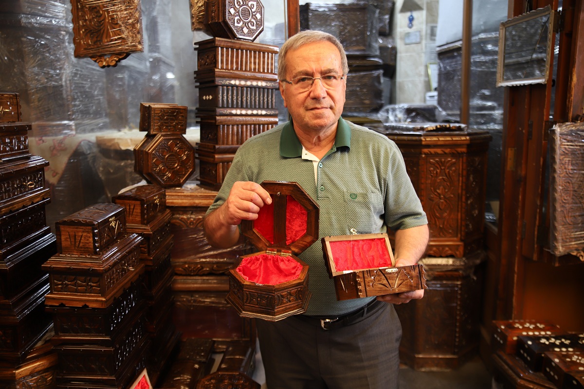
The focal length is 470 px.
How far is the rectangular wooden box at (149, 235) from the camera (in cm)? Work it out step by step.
Edges: (127, 231), (171, 215)
True span ~ 24.8 cm
Span in pixels = sqrt((171 - 127)**2 + (231 - 215)**2) = 47 px
Distance = focal length * true span / span in pixels = 470 * 24.8 / 47 = 248.0 cm
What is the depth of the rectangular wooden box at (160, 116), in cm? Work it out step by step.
Edges: (140, 118), (187, 119)
True span ~ 30.8 cm
Span in pixels = sqrt((187 - 140)**2 + (119 - 118)**2) = 47 px
Distance = focal length * true span / span in pixels = 470 * 30.8 / 47 = 308.0 cm
